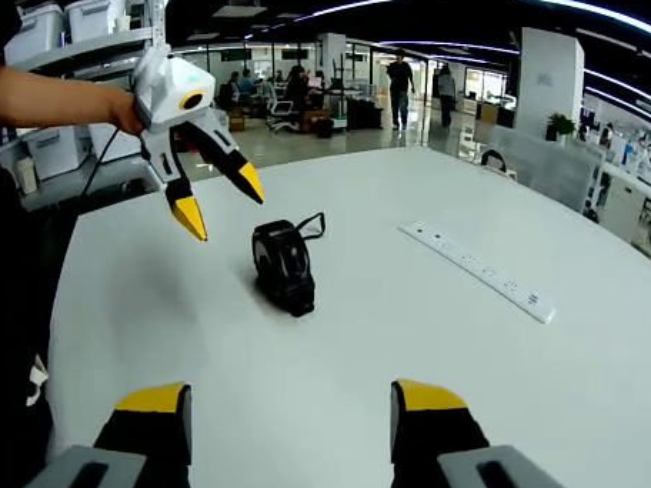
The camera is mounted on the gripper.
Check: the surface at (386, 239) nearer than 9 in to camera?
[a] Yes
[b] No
b
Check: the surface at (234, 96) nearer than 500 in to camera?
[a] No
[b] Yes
b
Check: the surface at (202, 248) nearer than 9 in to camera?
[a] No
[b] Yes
a
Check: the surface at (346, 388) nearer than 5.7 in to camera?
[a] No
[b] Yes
a
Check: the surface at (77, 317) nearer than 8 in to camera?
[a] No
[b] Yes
a
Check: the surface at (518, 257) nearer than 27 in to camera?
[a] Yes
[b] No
a
